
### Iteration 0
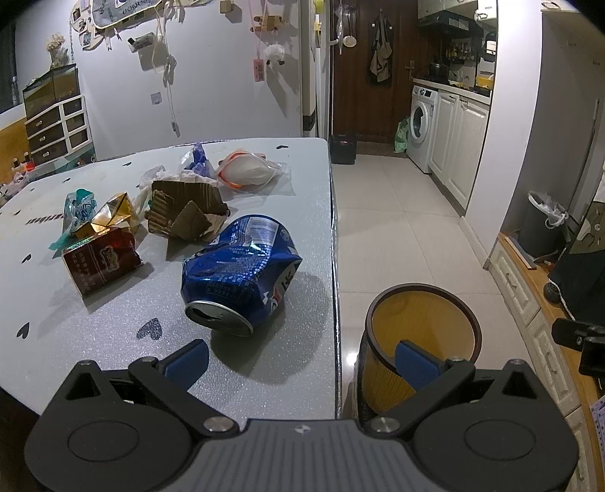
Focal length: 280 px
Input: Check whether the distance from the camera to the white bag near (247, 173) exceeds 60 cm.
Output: no
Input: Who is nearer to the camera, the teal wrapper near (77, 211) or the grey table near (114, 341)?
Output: grey table

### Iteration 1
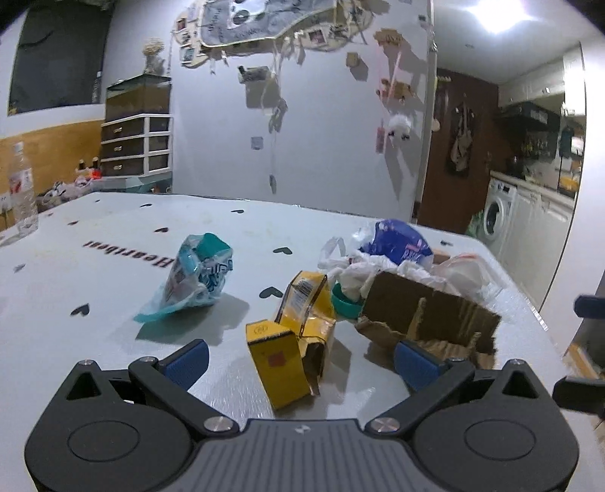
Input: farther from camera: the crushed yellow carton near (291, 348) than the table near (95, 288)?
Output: no

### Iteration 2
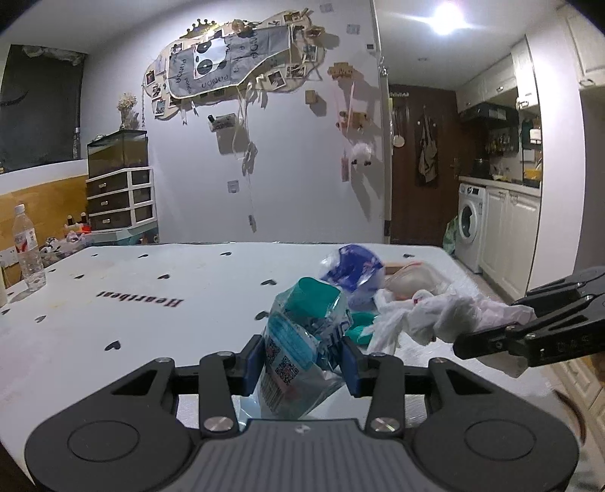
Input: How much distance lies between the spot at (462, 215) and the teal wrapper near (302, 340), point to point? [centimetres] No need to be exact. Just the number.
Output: 304
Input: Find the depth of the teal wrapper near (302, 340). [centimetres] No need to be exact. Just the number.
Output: 13
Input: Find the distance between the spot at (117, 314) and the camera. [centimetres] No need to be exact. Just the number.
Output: 39

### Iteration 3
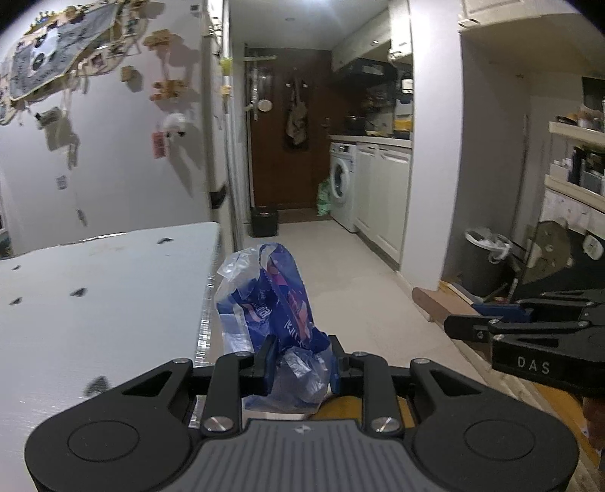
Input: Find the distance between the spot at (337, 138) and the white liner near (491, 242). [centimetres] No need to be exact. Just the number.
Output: 203
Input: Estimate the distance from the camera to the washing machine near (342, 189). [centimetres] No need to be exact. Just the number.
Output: 257
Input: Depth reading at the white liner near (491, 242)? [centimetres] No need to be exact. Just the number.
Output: 109
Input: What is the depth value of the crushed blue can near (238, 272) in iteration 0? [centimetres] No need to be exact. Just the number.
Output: 20
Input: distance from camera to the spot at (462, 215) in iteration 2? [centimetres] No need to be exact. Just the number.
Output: 257
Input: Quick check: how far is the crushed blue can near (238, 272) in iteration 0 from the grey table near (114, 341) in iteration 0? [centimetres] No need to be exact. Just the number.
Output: 14
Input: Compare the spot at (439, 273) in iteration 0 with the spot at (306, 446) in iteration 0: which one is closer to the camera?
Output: spot at (306, 446) in iteration 0
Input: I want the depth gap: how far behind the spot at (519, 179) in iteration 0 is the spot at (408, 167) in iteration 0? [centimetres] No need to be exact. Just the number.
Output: 150
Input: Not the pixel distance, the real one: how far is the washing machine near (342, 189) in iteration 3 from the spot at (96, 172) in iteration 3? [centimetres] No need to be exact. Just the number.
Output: 214
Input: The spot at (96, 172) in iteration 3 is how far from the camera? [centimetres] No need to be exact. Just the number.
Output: 86
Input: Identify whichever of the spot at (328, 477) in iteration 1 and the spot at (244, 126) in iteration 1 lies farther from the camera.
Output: spot at (244, 126) in iteration 1
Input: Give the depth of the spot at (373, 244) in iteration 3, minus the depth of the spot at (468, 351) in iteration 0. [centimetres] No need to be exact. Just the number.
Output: 176
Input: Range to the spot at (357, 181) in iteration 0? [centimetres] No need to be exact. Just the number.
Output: 224
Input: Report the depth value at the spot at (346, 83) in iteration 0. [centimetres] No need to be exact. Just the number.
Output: 253
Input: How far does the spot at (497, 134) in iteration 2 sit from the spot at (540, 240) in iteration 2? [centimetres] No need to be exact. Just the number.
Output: 181
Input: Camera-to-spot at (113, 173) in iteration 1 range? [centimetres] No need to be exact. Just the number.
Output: 108
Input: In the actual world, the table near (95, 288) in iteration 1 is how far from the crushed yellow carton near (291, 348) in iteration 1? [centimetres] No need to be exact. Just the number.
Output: 28
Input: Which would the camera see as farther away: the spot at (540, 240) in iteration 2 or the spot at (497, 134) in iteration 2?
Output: spot at (497, 134) in iteration 2
